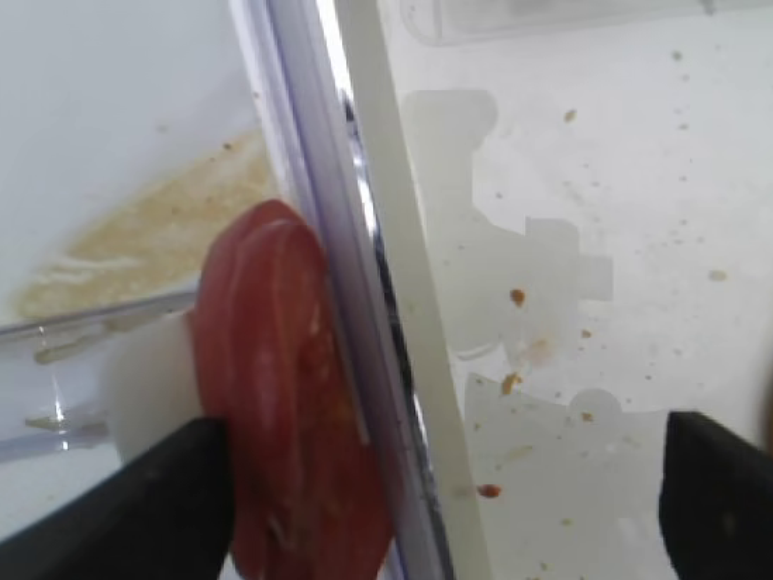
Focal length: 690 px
Question: how far to the tomato slice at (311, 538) from the fingertips
Tell me briefly.
Answer: About 3.0 centimetres straight-line.

